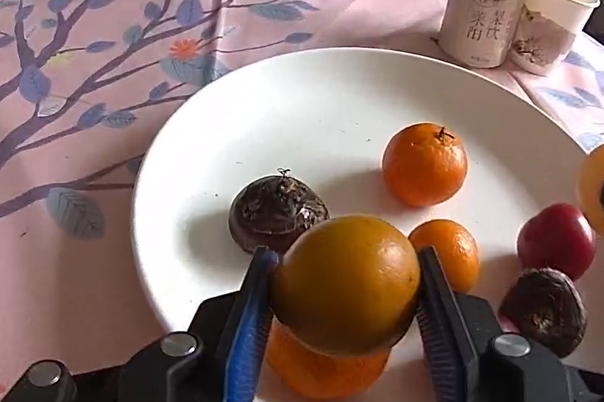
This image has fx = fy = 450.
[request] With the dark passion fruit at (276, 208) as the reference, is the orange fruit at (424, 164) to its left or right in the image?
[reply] right
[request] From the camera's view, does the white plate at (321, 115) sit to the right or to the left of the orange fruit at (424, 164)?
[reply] left
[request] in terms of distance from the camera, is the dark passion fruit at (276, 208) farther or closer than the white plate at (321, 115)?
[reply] closer
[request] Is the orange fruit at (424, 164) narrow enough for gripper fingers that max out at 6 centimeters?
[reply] Yes.
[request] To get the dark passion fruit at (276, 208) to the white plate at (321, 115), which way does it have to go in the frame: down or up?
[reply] up
